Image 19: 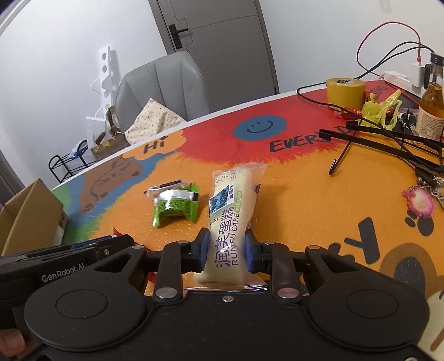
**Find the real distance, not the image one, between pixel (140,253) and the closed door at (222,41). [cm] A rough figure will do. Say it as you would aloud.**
One hundred eighty-eight centimetres.

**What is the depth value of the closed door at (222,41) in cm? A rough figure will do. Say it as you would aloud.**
One hundred forty-nine centimetres.

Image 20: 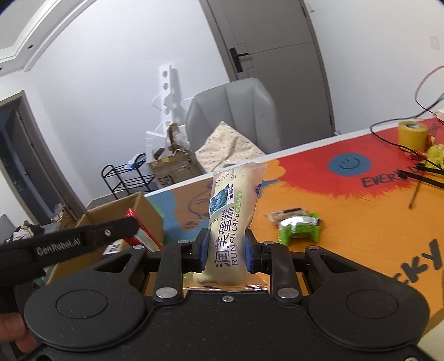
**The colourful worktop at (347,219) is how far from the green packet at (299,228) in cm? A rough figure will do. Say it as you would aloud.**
Eight centimetres.

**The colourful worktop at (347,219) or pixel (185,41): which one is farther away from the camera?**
Pixel (185,41).

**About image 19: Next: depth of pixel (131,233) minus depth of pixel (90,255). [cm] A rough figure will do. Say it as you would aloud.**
Fourteen centimetres.

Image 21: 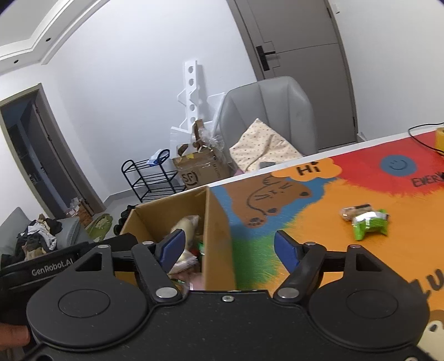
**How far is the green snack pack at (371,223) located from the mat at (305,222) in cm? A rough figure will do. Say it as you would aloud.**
Twelve centimetres.

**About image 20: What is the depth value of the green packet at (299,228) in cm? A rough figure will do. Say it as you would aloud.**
Twenty-seven centimetres.

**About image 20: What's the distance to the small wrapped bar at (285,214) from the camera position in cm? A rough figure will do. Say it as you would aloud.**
Thirty centimetres.

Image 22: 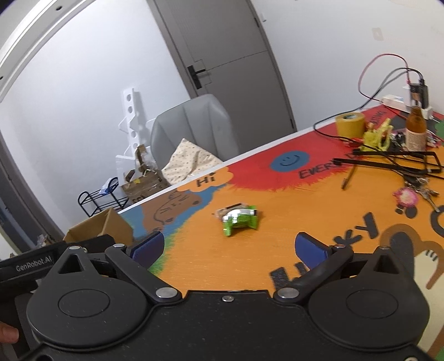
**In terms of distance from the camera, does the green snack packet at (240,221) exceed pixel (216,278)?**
Yes.

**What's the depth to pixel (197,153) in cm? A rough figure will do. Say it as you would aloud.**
One hundred nine centimetres.

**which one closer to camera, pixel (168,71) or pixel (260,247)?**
Pixel (260,247).

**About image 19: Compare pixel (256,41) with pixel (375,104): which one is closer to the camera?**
Pixel (375,104).

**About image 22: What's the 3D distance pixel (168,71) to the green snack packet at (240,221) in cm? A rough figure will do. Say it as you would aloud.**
One hundred eighty-one centimetres.

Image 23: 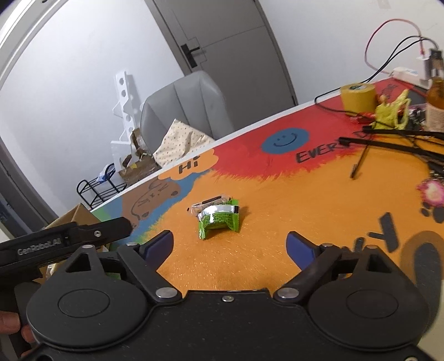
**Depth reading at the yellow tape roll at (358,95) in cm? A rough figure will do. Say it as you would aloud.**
Thirty-two centimetres.

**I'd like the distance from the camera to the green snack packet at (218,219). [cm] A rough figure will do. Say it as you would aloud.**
Twenty-six centimetres.

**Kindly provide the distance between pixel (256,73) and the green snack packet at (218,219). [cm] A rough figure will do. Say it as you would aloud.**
One hundred eighty centimetres.

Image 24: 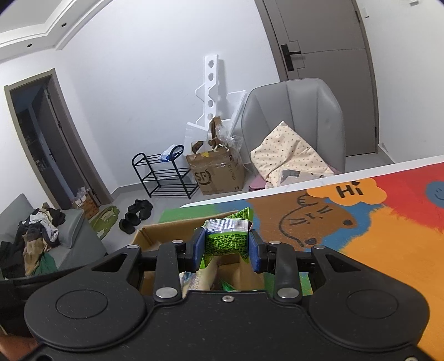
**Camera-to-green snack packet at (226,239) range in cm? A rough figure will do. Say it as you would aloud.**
Thirteen centimetres.

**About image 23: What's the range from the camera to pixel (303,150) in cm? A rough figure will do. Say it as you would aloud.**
Thirty-three centimetres.

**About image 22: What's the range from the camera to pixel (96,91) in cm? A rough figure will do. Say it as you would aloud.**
One hundred sixty-two centimetres.

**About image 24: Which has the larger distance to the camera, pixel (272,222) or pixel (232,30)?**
Pixel (232,30).

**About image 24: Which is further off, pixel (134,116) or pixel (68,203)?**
Pixel (68,203).

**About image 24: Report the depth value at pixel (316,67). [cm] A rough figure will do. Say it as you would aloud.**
One hundred forty-four centimetres.

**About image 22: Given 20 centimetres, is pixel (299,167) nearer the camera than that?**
No.

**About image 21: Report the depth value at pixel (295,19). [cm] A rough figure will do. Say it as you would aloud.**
One hundred thirty-two centimetres.

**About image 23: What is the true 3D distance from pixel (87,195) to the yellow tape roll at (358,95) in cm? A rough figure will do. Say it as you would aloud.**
Two hundred seventy-three centimetres.

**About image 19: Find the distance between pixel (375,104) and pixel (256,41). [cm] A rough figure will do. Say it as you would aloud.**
One hundred seventy-one centimetres.

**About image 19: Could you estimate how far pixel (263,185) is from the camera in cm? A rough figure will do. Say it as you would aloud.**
Twenty-five centimetres.

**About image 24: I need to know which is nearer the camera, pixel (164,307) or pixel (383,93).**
Pixel (164,307).

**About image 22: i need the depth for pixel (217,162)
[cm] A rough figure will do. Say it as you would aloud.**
One hundred eight centimetres.

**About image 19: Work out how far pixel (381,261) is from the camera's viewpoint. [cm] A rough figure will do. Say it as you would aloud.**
Fourteen centimetres.

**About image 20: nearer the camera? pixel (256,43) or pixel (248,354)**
Pixel (248,354).

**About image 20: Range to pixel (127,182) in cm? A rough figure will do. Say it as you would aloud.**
Two hundred thirty-four centimetres.

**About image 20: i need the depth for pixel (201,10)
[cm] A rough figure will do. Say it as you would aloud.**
One hundred thirty-five centimetres.

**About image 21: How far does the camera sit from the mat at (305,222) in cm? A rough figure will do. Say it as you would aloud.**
Thirty-four centimetres.

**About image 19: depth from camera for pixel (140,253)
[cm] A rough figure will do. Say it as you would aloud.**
Eight centimetres.

